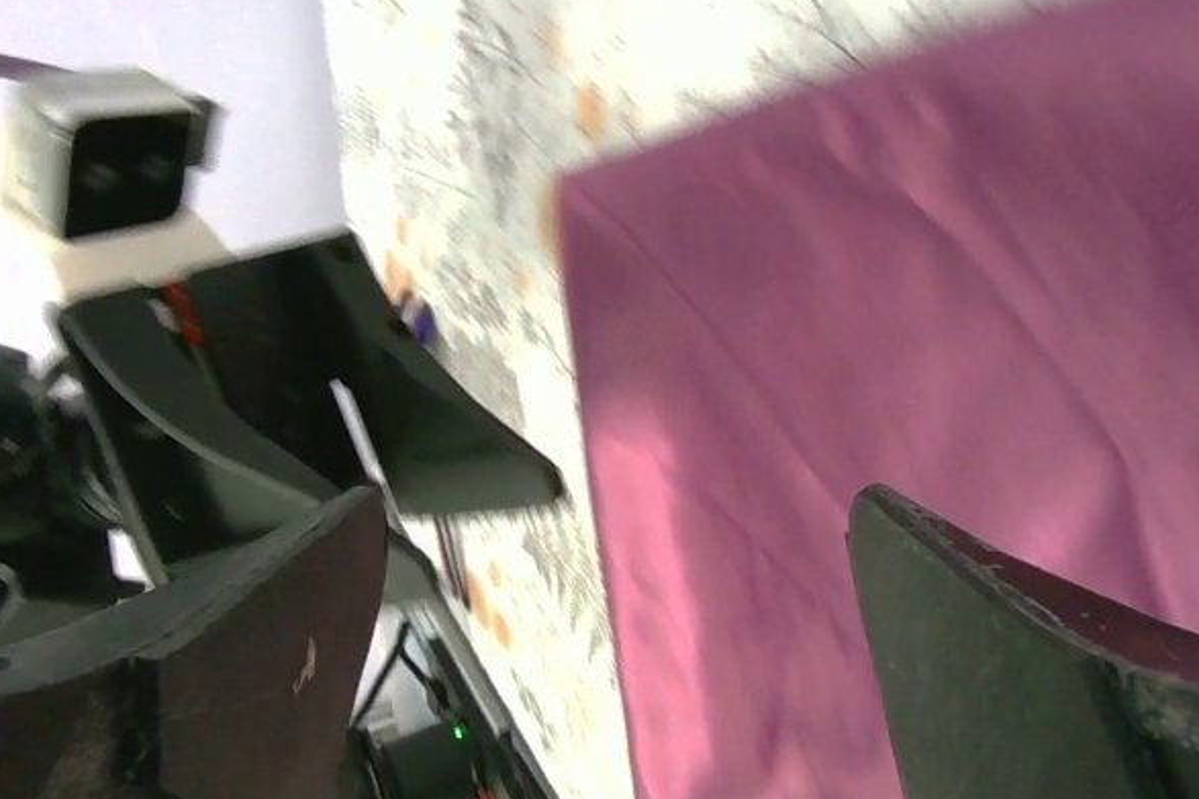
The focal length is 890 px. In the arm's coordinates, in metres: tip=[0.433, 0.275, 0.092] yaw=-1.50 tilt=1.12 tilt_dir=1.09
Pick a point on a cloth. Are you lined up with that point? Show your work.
Cloth: pixel (1012, 280)
Going straight down, the gripper lands at: (958, 403)
Error right in the picture ≈ 0.009 m
Error up in the picture ≈ 0.028 m
Picture right, in the arm's axes = (cos(yaw), sin(yaw)) = (cos(-1.50), sin(-1.50)) = (0.071, -0.997)
Picture up, in the arm's axes = (-sin(yaw), cos(yaw)) = (0.997, 0.071)
Move = error right · picture right + error up · picture up = 0.009 · (0.071, -0.997) + 0.028 · (0.997, 0.071) = (0.029, -0.007) m
Goal = tip + move = (0.433, 0.275) + (0.029, -0.007) = (0.462, 0.268) m
Distance to move = √(0.029² + (-0.007)²) = 0.030 m
Lined up (within 0.02 m)? 0.030 ≥ 0.02, so no
